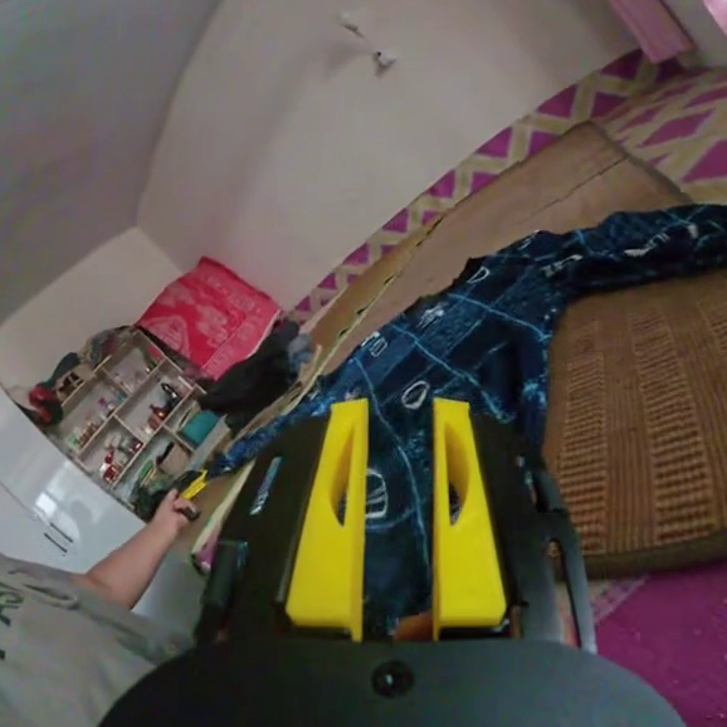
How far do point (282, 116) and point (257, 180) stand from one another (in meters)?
0.68

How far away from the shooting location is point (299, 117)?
240.8 cm

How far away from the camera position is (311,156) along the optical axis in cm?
261.7

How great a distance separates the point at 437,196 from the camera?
2.39 meters

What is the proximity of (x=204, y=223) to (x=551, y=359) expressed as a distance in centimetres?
408.9

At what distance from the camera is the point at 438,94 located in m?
1.91

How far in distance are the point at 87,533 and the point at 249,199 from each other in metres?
3.31

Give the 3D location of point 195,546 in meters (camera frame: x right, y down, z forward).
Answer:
(-0.524, 0.539, 0.923)

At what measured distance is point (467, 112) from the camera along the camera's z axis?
75.01 inches

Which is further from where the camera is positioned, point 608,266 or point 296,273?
point 296,273

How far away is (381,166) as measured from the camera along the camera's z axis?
2.44m

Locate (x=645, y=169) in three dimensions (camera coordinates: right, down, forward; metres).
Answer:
(0.645, -0.482, 0.602)

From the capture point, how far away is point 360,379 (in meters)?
0.88

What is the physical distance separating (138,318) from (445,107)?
12.496 ft

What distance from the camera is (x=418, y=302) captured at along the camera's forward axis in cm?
103.1

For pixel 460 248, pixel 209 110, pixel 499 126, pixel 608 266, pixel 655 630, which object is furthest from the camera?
pixel 209 110

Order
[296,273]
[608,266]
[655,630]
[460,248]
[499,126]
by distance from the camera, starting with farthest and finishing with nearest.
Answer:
[296,273], [499,126], [460,248], [608,266], [655,630]

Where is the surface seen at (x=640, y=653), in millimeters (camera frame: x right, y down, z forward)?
(181, 187, 134)

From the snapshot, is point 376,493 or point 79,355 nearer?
point 376,493

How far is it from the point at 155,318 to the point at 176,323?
0.25 m

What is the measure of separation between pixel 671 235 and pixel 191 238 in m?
4.50

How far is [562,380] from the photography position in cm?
39.2

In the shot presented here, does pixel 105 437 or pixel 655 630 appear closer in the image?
pixel 655 630
